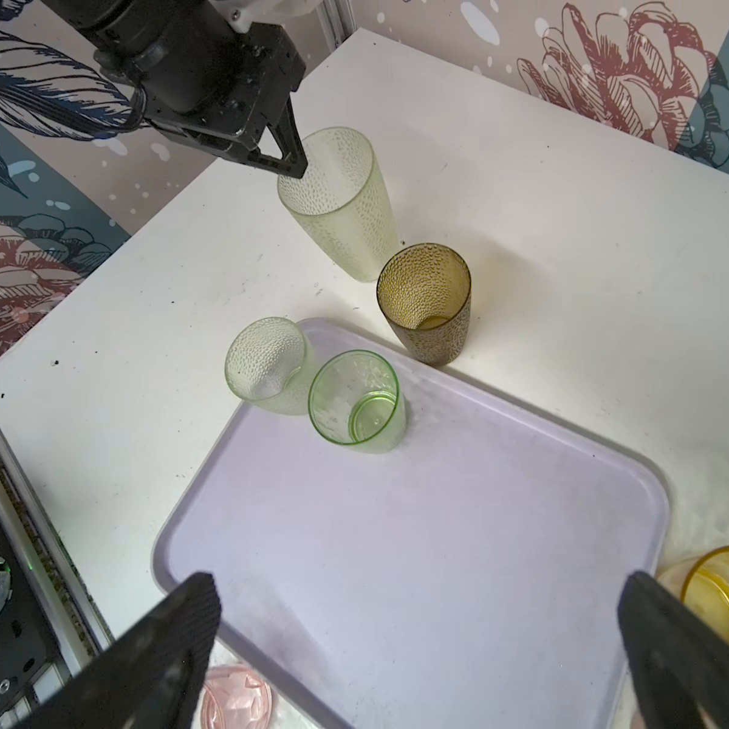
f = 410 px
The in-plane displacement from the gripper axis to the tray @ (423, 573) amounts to 0.6 centimetres right and 21.0 centimetres down.
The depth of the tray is 33.4 centimetres.
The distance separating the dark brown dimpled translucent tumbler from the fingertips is 30.6 centimetres.
